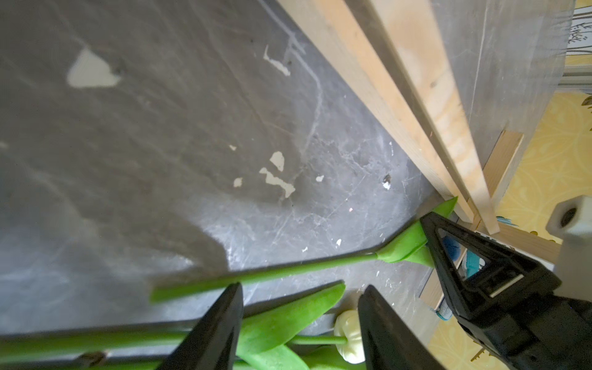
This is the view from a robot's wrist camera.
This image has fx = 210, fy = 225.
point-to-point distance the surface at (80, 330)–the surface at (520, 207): 75.2 cm
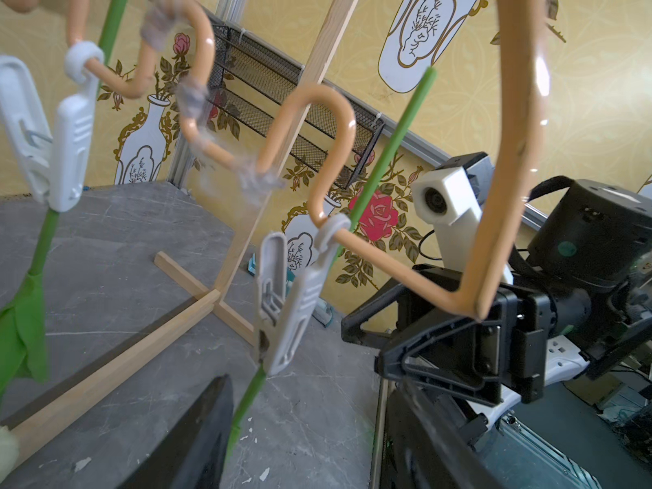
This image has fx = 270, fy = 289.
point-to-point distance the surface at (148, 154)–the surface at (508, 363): 80.1 cm
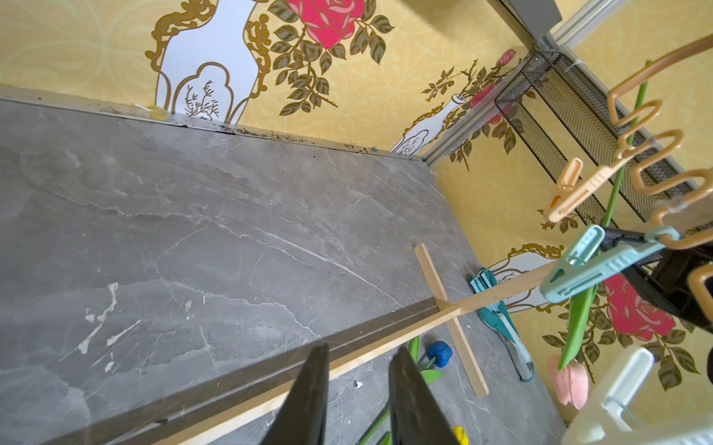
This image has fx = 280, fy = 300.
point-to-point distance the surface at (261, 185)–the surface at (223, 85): 15.5 cm
